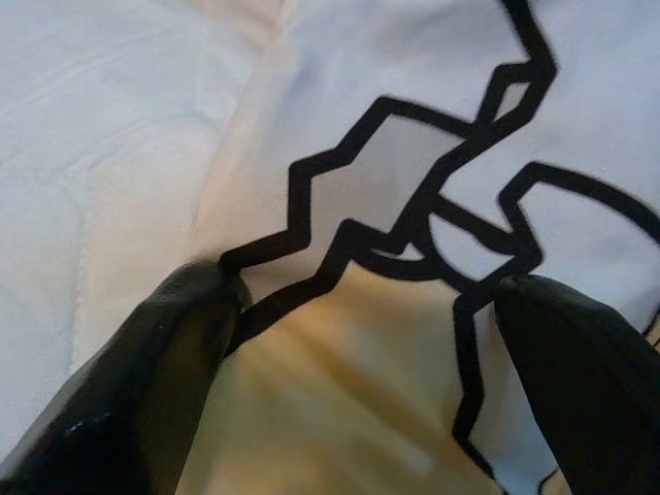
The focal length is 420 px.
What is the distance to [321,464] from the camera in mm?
96

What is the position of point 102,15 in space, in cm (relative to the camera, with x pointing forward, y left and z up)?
(13.5, 7.4, 7.5)

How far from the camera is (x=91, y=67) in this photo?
13.1cm

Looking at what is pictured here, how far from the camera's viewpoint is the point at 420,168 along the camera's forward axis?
10.4 cm

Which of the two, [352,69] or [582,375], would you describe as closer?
[582,375]

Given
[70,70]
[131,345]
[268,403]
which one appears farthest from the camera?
[70,70]

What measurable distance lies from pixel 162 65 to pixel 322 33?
2.19 inches

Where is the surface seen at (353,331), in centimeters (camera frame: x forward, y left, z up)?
(10.0, -0.5, -2.0)

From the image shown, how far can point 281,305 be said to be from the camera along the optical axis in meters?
0.10

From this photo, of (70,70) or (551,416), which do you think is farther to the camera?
(70,70)

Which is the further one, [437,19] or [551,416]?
[437,19]

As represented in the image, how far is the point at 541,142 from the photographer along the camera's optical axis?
10.6 cm

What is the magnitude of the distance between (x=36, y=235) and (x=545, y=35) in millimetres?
138

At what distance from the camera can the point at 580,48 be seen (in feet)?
0.35

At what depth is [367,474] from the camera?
0.317 feet

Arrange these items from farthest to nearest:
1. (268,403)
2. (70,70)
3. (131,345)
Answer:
(70,70)
(268,403)
(131,345)

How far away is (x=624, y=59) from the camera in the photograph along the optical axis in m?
0.11

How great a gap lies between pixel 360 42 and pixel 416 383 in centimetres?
8.6

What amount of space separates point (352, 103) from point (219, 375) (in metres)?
0.07

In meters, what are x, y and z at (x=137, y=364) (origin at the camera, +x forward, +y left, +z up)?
(0.061, 0.029, -0.017)

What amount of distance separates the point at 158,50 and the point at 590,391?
0.14 m

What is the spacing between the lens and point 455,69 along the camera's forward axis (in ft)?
0.36

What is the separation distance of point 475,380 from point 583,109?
7.4cm
